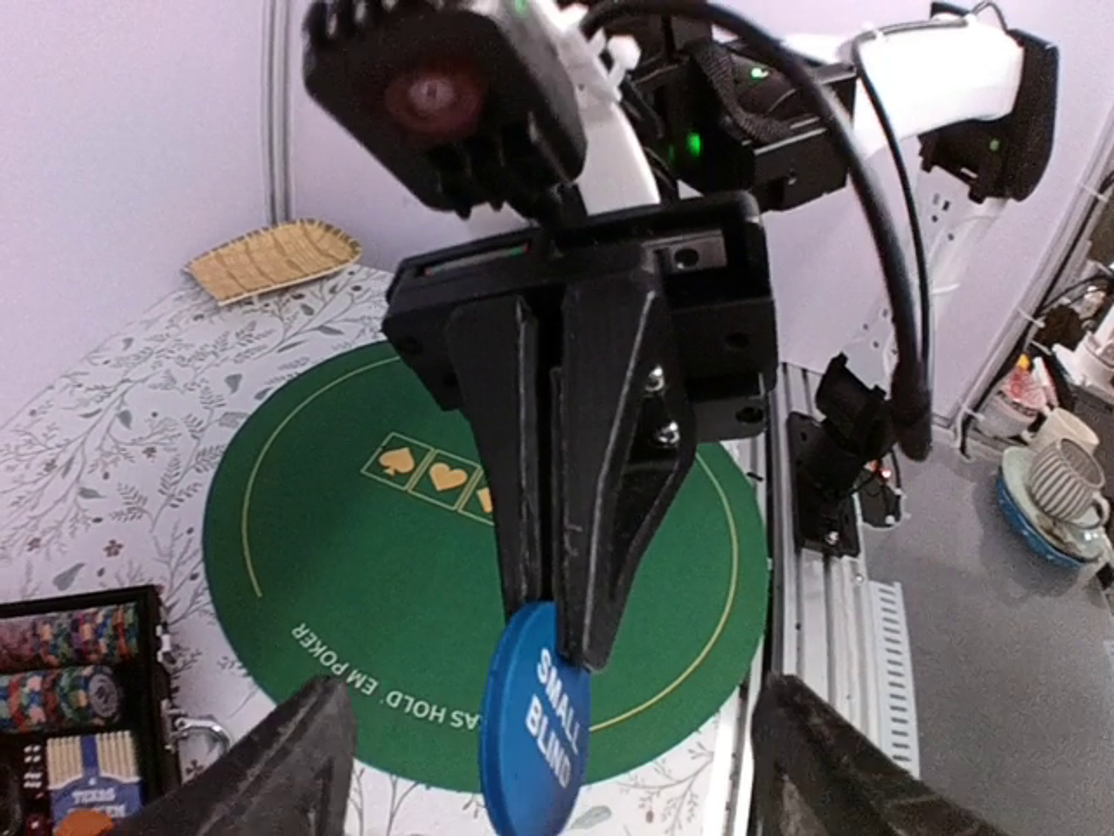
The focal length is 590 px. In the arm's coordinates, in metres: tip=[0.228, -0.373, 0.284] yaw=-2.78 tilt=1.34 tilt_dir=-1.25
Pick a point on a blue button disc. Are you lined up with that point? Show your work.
Blue button disc: pixel (535, 718)
Where the gripper would land if lowered straight down: (554, 710)
Error right in the image ~ -0.004 m
Error up in the image ~ -0.004 m
Image right, in the arm's axes = (cos(yaw), sin(yaw)) = (cos(-2.78), sin(-2.78)) = (-0.935, -0.354)
Image up, in the arm's axes = (-sin(yaw), cos(yaw)) = (0.354, -0.935)
Move = error right * image right + error up * image up = -0.004 * (-0.935, -0.354) + (-0.004) * (0.354, -0.935) = (0.002, 0.005) m
Target = tip + move = (0.228, -0.373) + (0.002, 0.005) = (0.230, -0.368) m
Length of the move = sqrt(0.002**2 + 0.005**2) = 0.005 m
Lined up (within 0.02 m)? 0.005 < 0.02, so yes
